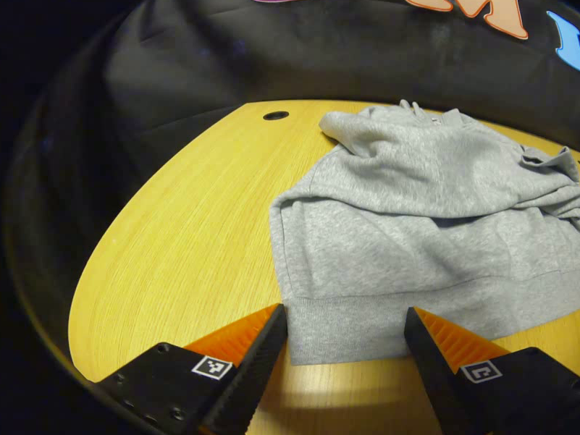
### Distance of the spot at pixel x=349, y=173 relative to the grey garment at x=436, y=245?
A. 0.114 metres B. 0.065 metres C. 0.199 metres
A

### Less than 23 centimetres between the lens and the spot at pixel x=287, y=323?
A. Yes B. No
A

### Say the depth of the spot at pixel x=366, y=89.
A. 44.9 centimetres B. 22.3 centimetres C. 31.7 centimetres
A

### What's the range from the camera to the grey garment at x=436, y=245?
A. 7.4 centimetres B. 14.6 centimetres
B

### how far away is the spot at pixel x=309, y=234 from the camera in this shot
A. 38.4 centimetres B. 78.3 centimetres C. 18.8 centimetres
C

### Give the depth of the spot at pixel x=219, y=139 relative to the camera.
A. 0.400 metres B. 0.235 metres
A

